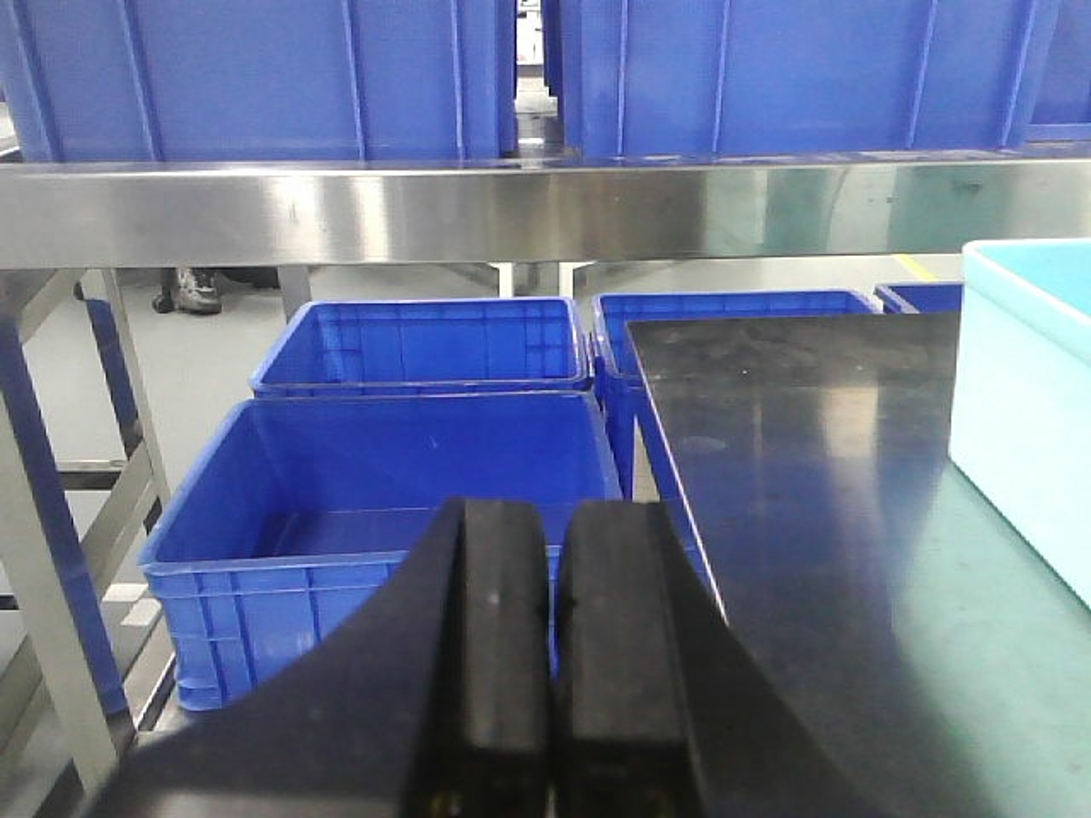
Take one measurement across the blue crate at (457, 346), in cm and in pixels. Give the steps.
Actual span ≈ 42.2 cm
Endpoints: (271, 350), (583, 344)
Span in pixels = sqrt((583 - 271)^2 + (350 - 344)^2) = 312 px
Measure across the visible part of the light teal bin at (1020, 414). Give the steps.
Actual span ≈ 13.6 cm
Endpoints: (1020, 242), (1020, 532)
Span in pixels = 532 - 242 = 290 px
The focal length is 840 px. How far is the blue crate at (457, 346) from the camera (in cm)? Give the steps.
Distance = focal length * actual span / span in pixels = 840 * 42.2 / 312 = 113.6 cm
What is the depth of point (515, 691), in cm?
8.5
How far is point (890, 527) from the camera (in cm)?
36.3
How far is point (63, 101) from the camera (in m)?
0.563
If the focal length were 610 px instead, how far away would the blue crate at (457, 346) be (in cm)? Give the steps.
Distance = focal length * actual span / span in pixels = 610 * 42.2 / 312 = 82.5 cm
